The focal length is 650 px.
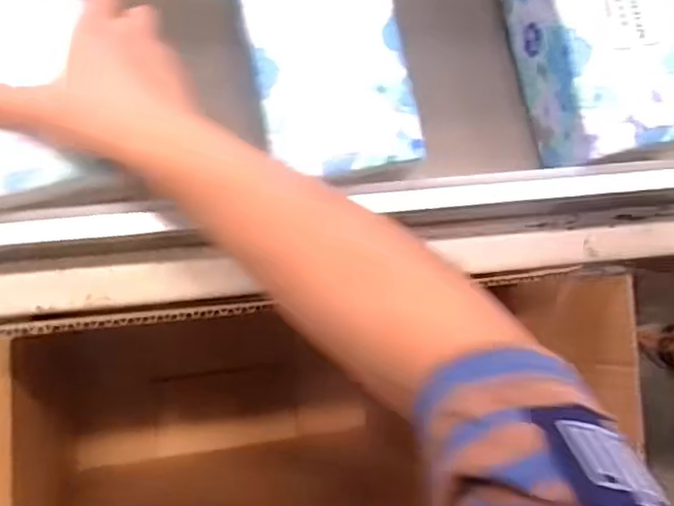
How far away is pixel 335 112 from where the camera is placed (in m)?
0.370

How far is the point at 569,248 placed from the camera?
472mm

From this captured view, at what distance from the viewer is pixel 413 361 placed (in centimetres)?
29.4

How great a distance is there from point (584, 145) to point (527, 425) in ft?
0.720

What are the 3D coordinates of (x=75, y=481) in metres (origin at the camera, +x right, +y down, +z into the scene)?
(-0.260, 0.227, 0.627)

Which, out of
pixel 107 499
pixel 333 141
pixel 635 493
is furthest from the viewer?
pixel 107 499

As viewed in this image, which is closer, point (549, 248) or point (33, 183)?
point (33, 183)

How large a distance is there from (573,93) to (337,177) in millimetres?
153

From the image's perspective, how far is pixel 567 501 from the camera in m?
0.227

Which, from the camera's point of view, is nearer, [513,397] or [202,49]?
[513,397]

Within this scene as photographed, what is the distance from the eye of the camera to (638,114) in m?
0.403

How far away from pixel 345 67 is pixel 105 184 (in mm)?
149

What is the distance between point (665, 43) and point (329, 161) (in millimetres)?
211

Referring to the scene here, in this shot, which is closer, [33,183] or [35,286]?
[33,183]

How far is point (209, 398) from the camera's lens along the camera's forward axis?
0.794m

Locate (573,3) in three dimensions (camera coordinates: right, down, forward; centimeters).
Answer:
(13.8, -14.8, 40.3)

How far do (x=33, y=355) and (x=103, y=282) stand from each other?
352 mm

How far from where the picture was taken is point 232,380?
31.53 inches

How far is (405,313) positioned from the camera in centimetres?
29.7

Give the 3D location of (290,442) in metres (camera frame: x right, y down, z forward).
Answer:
(-0.060, 0.235, 0.807)

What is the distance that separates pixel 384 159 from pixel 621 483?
203 mm

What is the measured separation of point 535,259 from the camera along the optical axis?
0.470 m

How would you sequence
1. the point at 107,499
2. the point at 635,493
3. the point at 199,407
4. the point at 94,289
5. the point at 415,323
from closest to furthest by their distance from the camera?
the point at 635,493 → the point at 415,323 → the point at 94,289 → the point at 107,499 → the point at 199,407
